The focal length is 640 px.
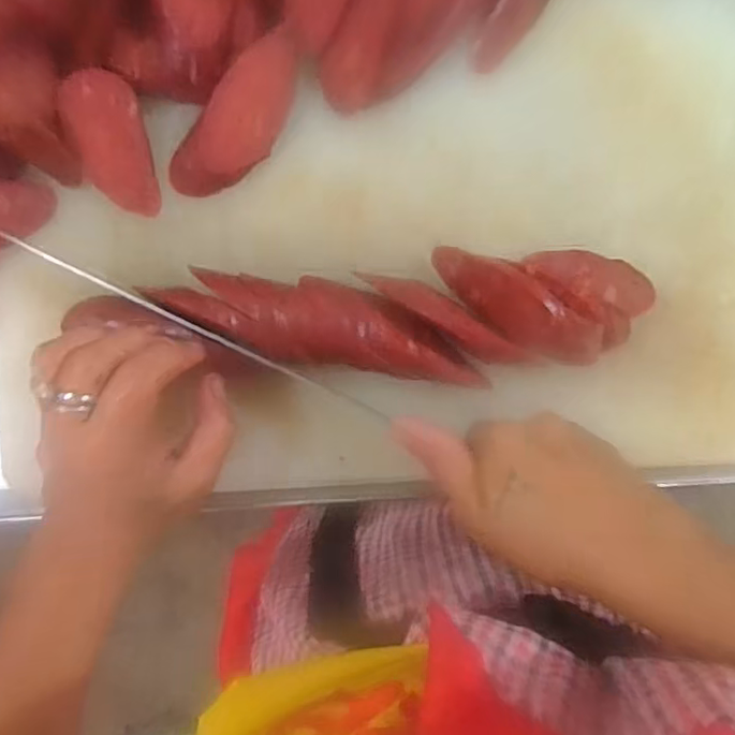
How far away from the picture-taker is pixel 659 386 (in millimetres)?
358

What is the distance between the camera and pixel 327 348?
31.7 cm

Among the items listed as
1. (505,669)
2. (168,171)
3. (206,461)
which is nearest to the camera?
(505,669)

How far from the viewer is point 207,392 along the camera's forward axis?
0.313m

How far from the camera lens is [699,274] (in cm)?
35.4

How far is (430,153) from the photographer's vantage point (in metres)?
0.335

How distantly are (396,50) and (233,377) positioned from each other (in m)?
0.186

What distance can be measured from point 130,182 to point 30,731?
26.6cm

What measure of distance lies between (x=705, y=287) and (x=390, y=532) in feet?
0.801

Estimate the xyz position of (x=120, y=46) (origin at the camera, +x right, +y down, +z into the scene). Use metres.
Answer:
(-0.124, -0.162, 0.323)

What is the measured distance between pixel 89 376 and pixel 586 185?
26.5 cm

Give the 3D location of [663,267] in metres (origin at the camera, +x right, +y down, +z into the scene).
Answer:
(0.166, -0.056, 0.352)

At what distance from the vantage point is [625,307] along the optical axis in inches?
13.00

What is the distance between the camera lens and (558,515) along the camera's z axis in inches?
10.73

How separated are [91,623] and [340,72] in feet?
0.986

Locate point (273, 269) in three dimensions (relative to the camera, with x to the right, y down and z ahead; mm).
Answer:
(-50, -53, 346)

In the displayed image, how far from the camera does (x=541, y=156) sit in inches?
13.09

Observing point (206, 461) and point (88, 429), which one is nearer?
point (88, 429)

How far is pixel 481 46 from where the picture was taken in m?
0.344

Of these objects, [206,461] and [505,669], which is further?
[206,461]

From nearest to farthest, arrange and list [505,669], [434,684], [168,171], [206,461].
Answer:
[434,684], [505,669], [206,461], [168,171]

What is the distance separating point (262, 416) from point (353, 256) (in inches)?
3.85

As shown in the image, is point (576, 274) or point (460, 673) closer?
point (460, 673)
